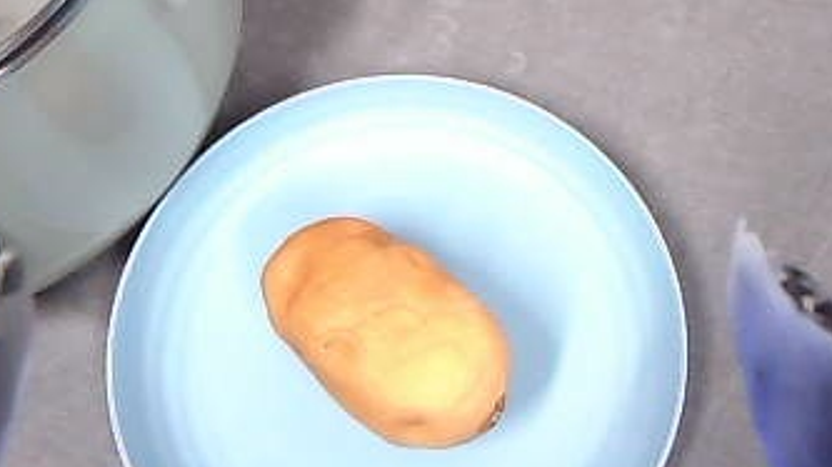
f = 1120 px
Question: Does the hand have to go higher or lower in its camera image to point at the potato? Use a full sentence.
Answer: Going by the hand-eye camera, the hand must shift toward the potato down.

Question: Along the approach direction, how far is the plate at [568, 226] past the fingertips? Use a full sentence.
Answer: Along where the gripper points, the separation between its tips and the plate is 25.3 centimeters.

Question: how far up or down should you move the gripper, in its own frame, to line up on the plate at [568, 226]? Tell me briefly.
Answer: Move the gripper 13.3 centimeters down.

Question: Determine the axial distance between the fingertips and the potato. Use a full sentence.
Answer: Depth-wise, along the approach, the potato lies in front of the fingers by 18.4 centimeters.

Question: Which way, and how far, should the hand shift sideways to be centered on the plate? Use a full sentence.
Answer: The horizontal offset in the image from the tool tip to the plate is 6.8 centimeters right.

